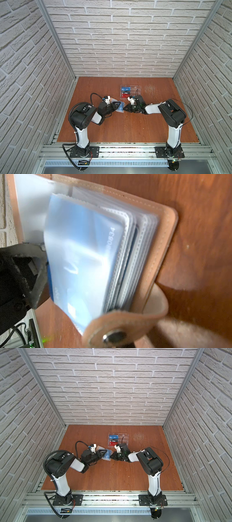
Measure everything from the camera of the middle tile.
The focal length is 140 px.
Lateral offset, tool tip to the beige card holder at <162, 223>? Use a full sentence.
The lateral offset of the beige card holder at <162, 223> from the gripper fingertips is 1.0 inches right.

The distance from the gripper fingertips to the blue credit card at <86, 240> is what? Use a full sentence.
From the end effector fingertips to the blue credit card at <86, 240> it is 2.2 inches.

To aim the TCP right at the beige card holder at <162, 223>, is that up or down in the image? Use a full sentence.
To line up on the beige card holder at <162, 223>, the camera view shows the gripper should go up.

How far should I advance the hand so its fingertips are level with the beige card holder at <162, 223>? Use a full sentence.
The along-axis distance from the fingertips to the beige card holder at <162, 223> works out to 0.3 inches.

